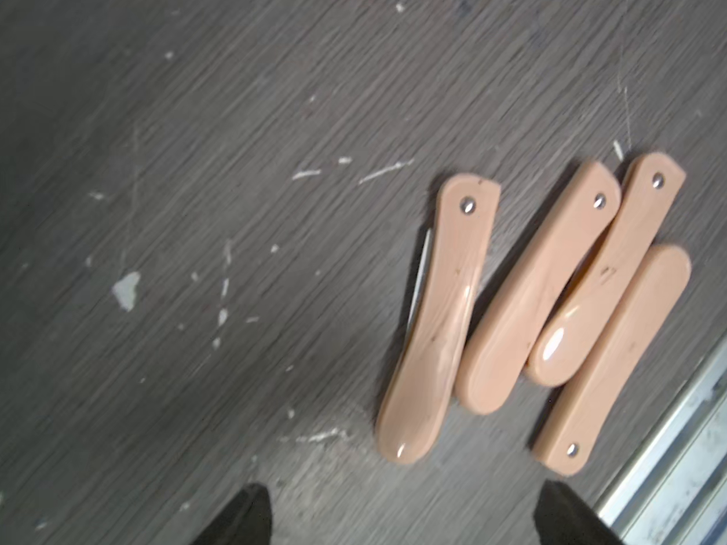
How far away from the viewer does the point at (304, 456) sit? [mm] 137 mm
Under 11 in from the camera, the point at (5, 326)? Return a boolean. True
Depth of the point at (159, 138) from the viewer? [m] 0.124 m
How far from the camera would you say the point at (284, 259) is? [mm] 132 mm
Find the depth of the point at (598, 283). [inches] 5.6 in
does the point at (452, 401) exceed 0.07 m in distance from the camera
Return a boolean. True
